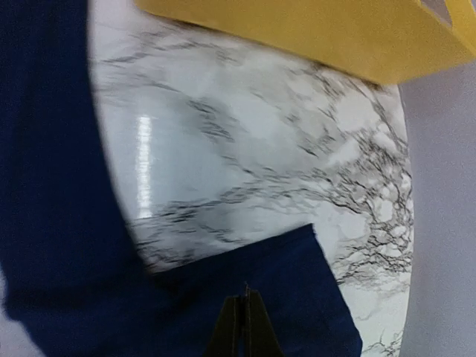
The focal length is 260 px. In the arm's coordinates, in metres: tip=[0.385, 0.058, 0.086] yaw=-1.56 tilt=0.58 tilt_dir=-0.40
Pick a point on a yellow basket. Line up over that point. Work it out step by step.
Yellow basket: pixel (382, 41)
Going straight down, the gripper lands at: (204, 259)
Gap right in the picture ≈ 0.114 m
Gap up in the picture ≈ 0.150 m
Picture right, in the arm's axes = (cos(yaw), sin(yaw)) = (cos(-1.56), sin(-1.56)) = (0.011, -1.000)
Picture up, in the arm's axes = (-sin(yaw), cos(yaw)) = (1.000, 0.011)
Move = gap right × picture right + gap up × picture up = 0.114 × (0.011, -1.000) + 0.150 × (1.000, 0.011) = (0.151, -0.112) m
Goal = tip + move = (0.385, 0.058) + (0.151, -0.112) = (0.536, -0.054) m
Length of the move = √(0.151² + (-0.112)²) = 0.188 m
Lined up before moving (within 0.02 m)? 0.188 ≥ 0.02, so no
